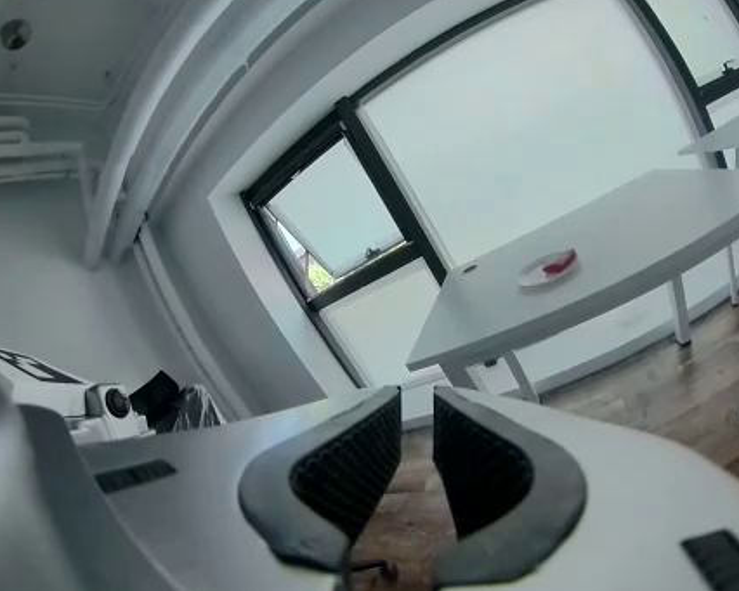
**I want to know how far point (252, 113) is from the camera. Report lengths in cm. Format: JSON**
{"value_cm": 101.5}

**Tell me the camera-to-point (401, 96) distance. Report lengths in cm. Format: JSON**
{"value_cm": 97.6}

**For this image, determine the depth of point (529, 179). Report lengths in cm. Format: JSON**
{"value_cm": 91.8}

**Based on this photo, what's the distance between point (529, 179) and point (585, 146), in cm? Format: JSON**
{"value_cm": 30.0}

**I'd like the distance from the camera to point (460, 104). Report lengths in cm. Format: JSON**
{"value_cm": 90.4}

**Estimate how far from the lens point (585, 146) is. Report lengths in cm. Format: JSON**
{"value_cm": 76.5}

